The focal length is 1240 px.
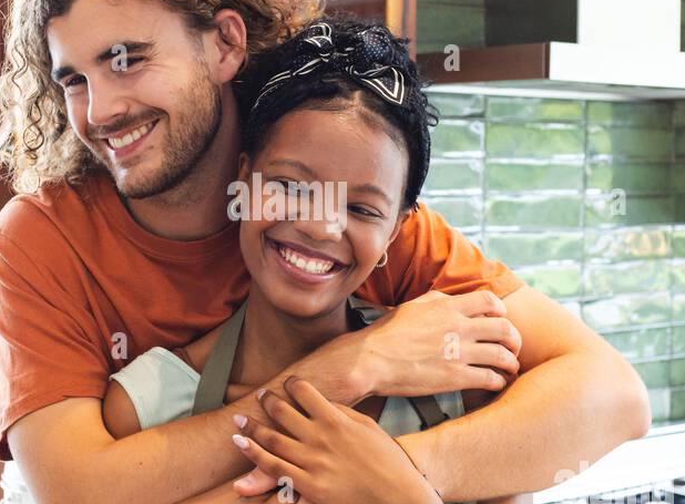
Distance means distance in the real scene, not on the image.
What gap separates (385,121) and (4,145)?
2.99ft

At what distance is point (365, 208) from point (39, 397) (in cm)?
39

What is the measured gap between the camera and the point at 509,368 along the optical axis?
1.38 m

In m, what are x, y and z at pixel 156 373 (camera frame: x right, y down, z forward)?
(-0.20, 0.13, 1.33)

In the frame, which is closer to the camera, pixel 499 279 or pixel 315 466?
pixel 315 466

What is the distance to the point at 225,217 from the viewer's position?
1.48 meters

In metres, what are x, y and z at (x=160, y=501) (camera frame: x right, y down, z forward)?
(-0.18, 0.25, 1.21)

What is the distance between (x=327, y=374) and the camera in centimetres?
128

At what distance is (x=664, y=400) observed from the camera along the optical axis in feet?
10.5

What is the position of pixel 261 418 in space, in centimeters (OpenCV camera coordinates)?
(-8, 17, 126)

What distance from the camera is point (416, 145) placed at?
135 cm

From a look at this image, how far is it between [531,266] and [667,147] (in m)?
0.59

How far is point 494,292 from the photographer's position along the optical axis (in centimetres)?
150

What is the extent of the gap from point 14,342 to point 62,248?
130 mm

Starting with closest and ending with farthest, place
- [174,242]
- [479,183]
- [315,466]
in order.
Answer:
[315,466], [174,242], [479,183]

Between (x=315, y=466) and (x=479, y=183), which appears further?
(x=479, y=183)

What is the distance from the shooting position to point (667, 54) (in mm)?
2442

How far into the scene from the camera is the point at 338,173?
1.26 meters

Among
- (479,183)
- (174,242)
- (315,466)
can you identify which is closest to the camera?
(315,466)

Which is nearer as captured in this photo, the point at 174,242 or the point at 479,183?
the point at 174,242

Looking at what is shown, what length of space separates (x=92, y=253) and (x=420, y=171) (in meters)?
0.39

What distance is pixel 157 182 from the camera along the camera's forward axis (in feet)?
4.47

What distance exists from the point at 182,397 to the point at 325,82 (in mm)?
372
